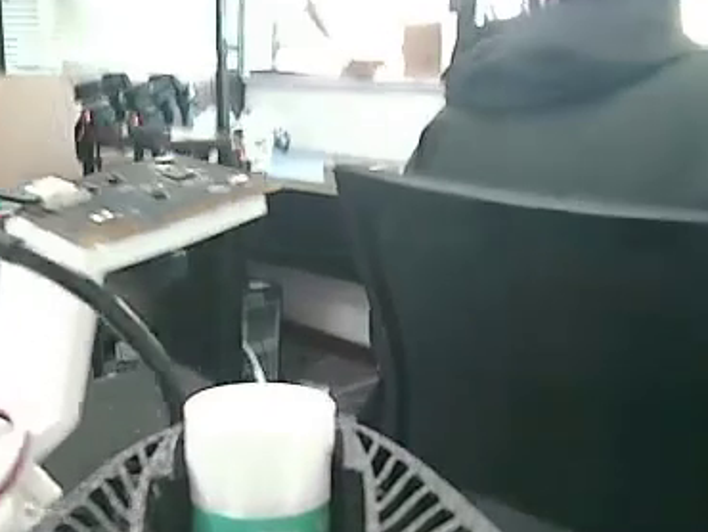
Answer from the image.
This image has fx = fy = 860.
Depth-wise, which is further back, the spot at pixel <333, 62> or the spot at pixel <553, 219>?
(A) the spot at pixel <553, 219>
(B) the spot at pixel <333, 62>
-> B
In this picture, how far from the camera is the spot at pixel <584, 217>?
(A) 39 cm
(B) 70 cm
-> B
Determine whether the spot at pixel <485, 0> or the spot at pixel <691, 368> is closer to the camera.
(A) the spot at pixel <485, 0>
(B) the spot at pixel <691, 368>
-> B
